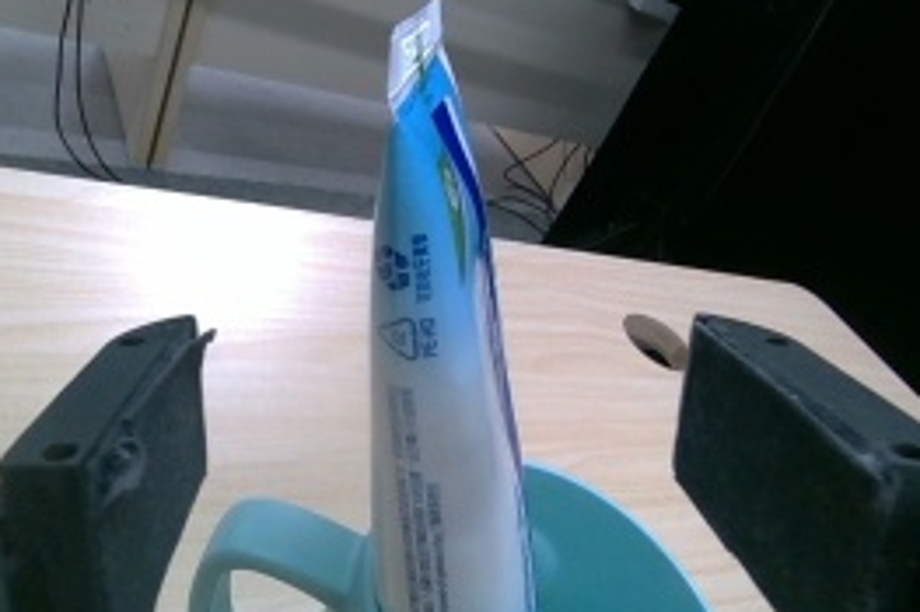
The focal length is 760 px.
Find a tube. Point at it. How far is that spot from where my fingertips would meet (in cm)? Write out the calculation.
Where the fingertips would meet: pixel (432, 369), depth ≈ 11.4 cm
Tube: pixel (456, 592), depth ≈ 12.7 cm
Ahead = object depth - fingertip depth = 12.7 - 11.4 = 1.3 cm
Right of the fingertips ≈ 0.5 cm
Down from the fingertips ≈ 3.8 cm
Distance = sqrt(ahead^2 + right^2 + down^2) = sqrt(1.3^2 + 0.5^2 + 3.8^2) = 4.0 cm
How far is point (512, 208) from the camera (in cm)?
216.6
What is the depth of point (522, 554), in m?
0.13
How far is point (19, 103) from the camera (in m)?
1.56
